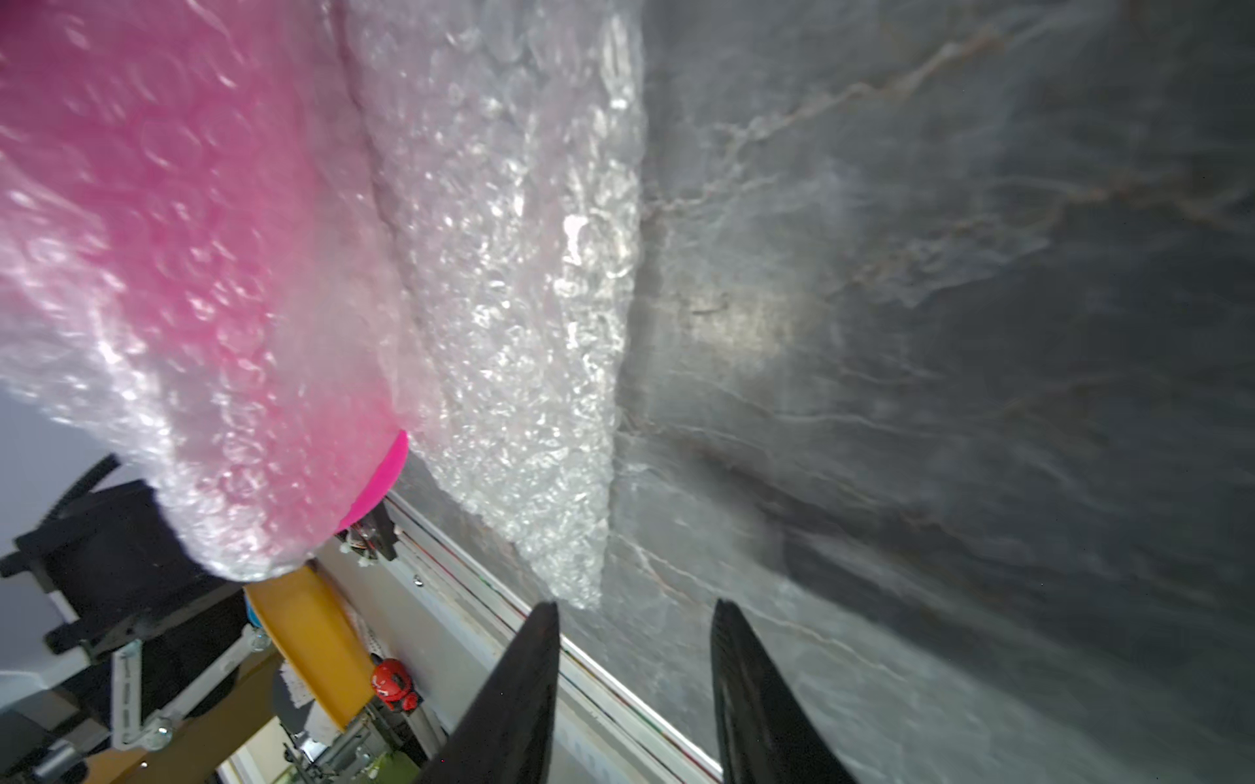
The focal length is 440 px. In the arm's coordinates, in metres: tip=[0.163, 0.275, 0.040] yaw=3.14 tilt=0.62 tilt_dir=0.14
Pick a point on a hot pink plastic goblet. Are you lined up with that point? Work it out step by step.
Hot pink plastic goblet: at (204, 257)
Where the gripper would land, going straight down: (695, 541)
Error right in the image ≈ -0.087 m
Error up in the image ≈ 0.067 m
Image right, in the arm's axes = (cos(yaw), sin(yaw)) = (cos(3.14), sin(3.14)) = (-1.000, 0.002)
Image up, in the arm's axes = (-sin(yaw), cos(yaw)) = (-0.002, -1.000)
Move = error right × image right + error up × image up = -0.087 × (-1.000, 0.002) + 0.067 × (-0.002, -1.000) = (0.087, -0.067) m
New position = tip + move = (0.163, 0.275) + (0.087, -0.067) = (0.250, 0.208) m
Length of the move = √(0.087² + (-0.067)²) = 0.110 m
Lined up (within 0.02 m)? 0.110 ≥ 0.02, so no
